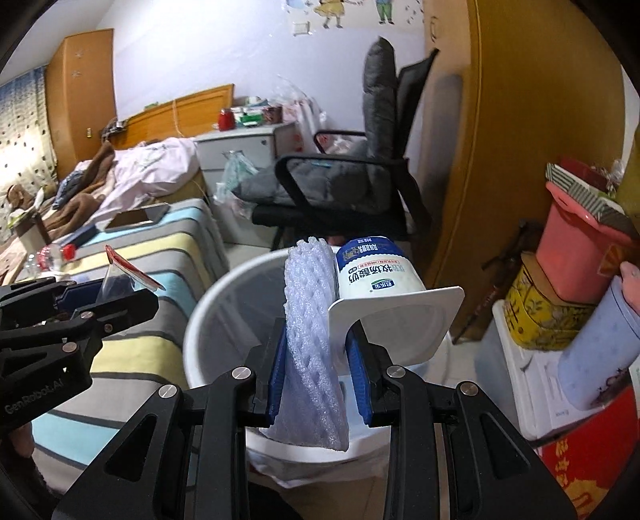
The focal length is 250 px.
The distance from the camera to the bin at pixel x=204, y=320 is 21.7 cm.
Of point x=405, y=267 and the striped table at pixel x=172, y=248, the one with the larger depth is the striped table at pixel x=172, y=248.
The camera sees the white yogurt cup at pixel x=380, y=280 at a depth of 10.8 cm.
